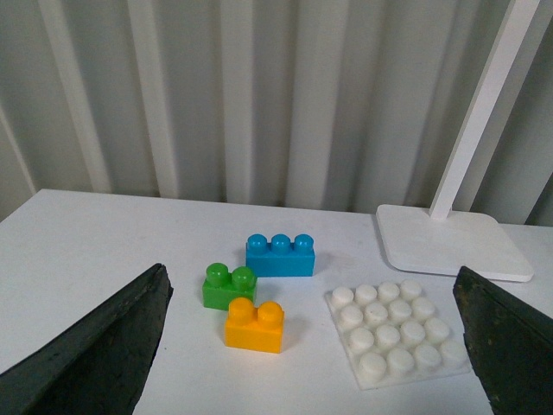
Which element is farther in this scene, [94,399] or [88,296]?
[88,296]

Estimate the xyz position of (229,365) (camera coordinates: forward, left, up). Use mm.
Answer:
(378, 51, -168)

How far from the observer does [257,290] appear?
0.472 metres

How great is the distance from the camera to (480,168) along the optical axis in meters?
0.615

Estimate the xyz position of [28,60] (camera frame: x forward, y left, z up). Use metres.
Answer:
(0.597, 0.432, 0.266)

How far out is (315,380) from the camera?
0.370 m

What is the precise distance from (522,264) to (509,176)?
0.191 metres

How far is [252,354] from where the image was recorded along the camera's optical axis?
0.390 metres

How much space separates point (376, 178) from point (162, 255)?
40.9cm

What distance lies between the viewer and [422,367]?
37.2cm

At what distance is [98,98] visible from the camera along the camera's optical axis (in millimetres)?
617

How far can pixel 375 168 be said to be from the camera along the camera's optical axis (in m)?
0.650

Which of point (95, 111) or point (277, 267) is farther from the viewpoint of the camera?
point (95, 111)

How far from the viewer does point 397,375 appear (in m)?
0.368

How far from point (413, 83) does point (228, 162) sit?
1.161ft

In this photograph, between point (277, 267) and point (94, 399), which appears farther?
point (277, 267)

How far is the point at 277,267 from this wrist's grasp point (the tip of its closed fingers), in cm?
38.9

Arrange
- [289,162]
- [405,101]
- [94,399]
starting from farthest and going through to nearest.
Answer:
[289,162]
[405,101]
[94,399]

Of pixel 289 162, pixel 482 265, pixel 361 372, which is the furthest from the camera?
pixel 289 162

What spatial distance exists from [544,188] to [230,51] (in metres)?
0.647

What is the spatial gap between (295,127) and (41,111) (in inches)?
18.95

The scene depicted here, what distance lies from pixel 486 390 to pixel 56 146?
799mm

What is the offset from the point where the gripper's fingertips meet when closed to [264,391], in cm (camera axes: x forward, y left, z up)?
(25.5, 2.1, -16.7)

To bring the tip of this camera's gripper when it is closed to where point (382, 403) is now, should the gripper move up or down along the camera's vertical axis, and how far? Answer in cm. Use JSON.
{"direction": "down", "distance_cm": 17.9}

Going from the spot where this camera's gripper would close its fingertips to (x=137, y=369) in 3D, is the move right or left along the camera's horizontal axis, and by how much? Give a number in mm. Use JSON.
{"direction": "left", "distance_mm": 44}

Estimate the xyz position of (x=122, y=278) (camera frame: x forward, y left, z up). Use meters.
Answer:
(0.482, 0.215, -0.093)

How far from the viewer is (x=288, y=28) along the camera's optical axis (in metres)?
0.552
